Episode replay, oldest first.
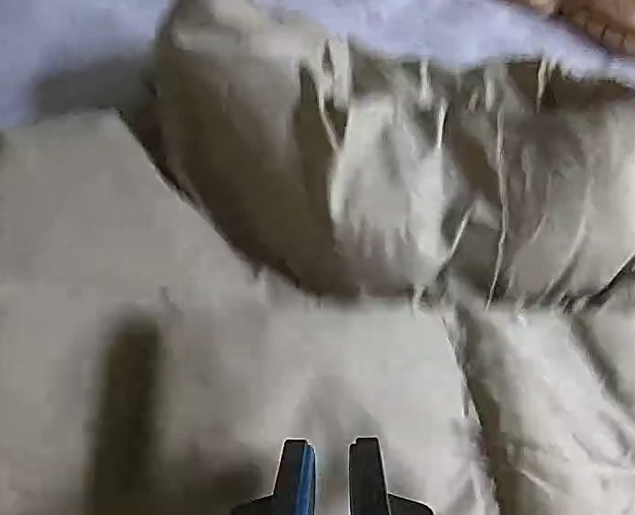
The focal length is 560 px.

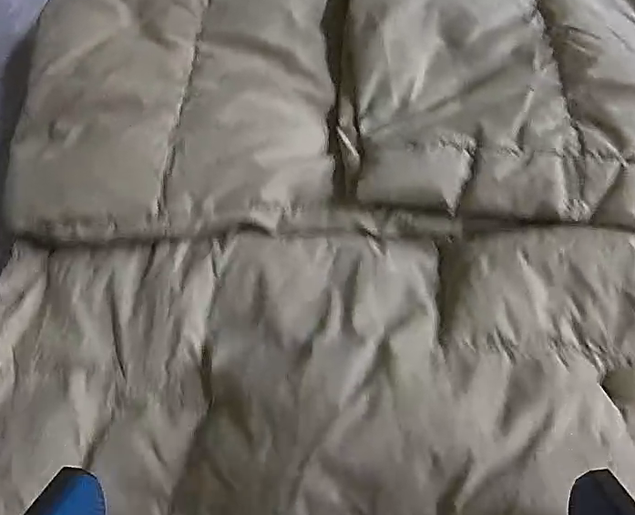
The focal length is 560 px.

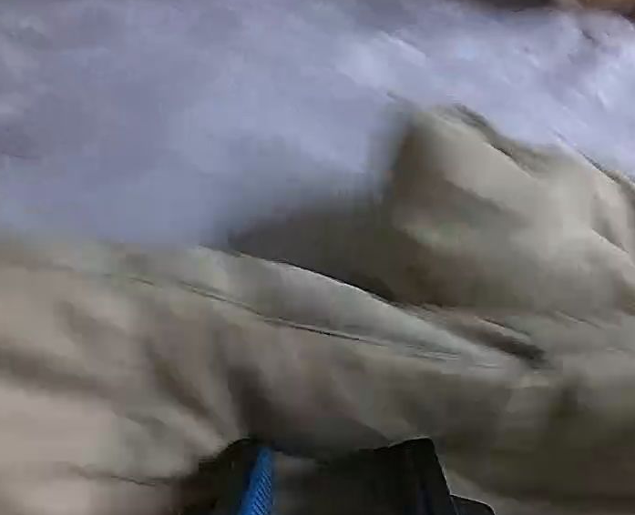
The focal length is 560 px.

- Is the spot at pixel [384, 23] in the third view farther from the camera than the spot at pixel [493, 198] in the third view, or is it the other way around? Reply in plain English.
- The spot at pixel [384, 23] in the third view is deeper.
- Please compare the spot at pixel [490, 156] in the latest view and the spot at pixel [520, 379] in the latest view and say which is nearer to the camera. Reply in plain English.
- the spot at pixel [520, 379] in the latest view
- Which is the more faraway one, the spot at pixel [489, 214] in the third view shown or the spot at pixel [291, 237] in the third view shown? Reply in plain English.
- the spot at pixel [291, 237] in the third view shown
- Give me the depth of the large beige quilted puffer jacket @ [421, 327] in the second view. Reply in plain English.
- It's 19.8 centimetres away.
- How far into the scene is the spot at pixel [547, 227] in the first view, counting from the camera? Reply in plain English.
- 21.2 centimetres or so.
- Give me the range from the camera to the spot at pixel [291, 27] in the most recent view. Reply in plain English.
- 29.0 centimetres, roughly.
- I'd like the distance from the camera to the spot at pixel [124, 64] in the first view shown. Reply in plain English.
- That's 25.6 centimetres.
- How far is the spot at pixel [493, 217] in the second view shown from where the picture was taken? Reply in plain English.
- It's roughly 21.7 centimetres from the lens.
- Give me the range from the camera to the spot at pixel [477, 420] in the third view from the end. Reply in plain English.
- Estimated at 16.3 centimetres.
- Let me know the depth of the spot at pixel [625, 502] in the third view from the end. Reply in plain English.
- About 15.7 centimetres from the camera.
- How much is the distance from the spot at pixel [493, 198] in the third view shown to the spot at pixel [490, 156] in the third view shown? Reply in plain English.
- Estimated: 1.7 centimetres.
